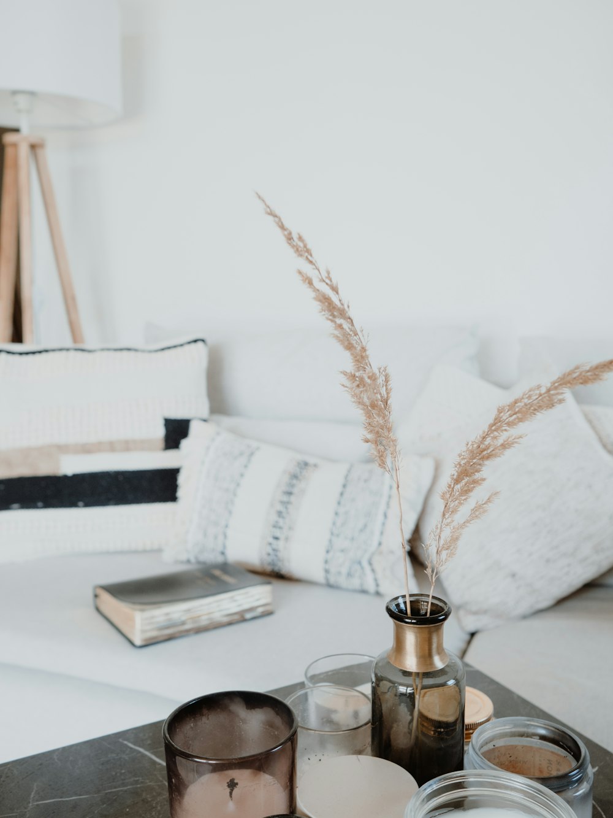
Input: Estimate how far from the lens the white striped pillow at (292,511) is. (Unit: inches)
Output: Its depth is about 69.7 inches.
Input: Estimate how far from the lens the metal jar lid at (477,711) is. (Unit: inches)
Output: Its depth is about 45.7 inches.
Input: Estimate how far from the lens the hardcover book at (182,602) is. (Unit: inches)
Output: Its depth is about 62.7 inches.
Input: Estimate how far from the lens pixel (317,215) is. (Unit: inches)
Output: Its depth is about 95.8 inches.
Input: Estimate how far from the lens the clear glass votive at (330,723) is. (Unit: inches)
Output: Its depth is about 44.3 inches.
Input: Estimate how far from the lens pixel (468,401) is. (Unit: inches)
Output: Its depth is about 71.3 inches.
